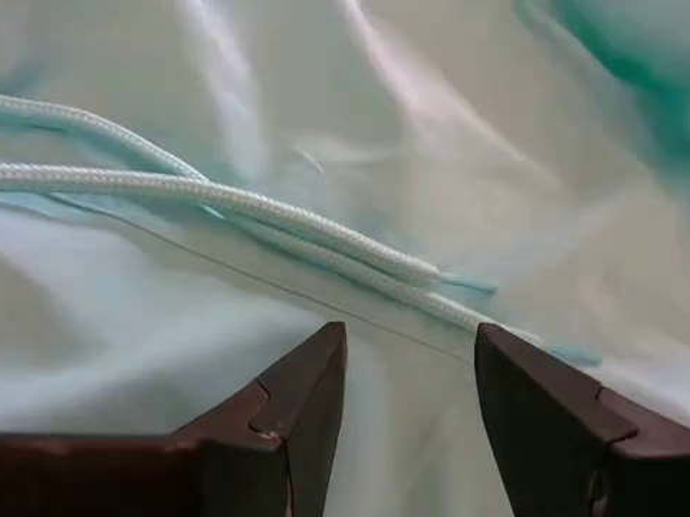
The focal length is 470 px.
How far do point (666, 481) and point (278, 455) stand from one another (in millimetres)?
41

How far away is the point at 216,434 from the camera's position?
5.8 centimetres

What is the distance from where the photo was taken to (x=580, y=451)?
0.061m

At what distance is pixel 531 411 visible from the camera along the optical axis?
7.4cm

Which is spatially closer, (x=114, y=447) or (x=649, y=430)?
(x=114, y=447)

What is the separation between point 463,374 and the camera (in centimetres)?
14.0

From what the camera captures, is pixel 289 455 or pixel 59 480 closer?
pixel 59 480

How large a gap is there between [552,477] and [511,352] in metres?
0.023

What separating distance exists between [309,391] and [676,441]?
0.048m

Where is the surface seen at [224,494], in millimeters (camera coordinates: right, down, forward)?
(-10, 21, 40)

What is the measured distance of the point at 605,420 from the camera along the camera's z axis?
0.061m

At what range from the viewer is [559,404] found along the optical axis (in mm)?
66

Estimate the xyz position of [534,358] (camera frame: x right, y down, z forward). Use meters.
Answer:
(0.034, 0.018, 0.083)

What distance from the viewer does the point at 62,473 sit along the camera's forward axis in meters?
0.036

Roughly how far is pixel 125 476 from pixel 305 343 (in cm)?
5.6

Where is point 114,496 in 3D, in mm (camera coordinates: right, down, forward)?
(-18, 19, 37)

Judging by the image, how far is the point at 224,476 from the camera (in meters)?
0.040

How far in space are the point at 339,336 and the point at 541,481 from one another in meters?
0.045

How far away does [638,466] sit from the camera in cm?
5.0
